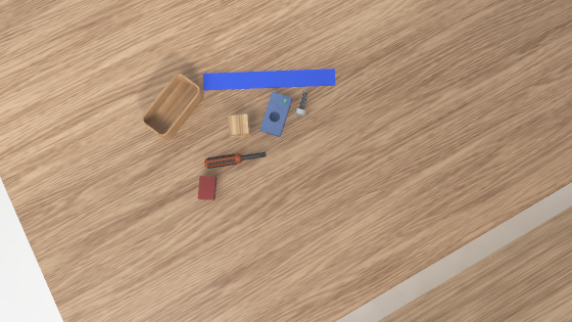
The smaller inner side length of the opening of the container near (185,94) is 4.6 centimeters.
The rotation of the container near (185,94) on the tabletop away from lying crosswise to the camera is 54 deg.
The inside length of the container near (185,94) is 9.7 centimeters.
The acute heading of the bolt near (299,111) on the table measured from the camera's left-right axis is 77 deg.
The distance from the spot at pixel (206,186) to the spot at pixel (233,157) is 6.3 centimeters.
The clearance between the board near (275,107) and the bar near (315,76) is 1.1 centimeters.
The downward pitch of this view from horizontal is 82 deg.
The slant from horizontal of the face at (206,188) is 0 deg.
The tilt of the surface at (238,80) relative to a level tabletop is 0 deg.
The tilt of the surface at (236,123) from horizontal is 0 deg.
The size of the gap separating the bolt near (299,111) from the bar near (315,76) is 1.2 centimeters.
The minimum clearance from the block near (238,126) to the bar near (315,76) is 5.1 centimeters.
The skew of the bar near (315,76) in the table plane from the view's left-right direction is 2 deg.
